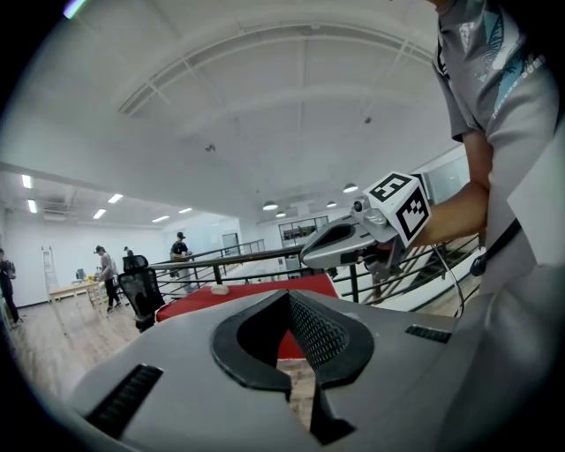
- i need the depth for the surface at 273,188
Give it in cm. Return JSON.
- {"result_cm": 586.6}
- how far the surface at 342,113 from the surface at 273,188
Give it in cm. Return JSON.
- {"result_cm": 398.4}
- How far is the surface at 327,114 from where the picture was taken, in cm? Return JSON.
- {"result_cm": 266.6}
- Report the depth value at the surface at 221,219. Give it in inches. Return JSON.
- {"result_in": 256.0}
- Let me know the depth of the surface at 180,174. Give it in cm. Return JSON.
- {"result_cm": 261.8}
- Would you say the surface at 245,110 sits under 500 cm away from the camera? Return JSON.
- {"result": true}
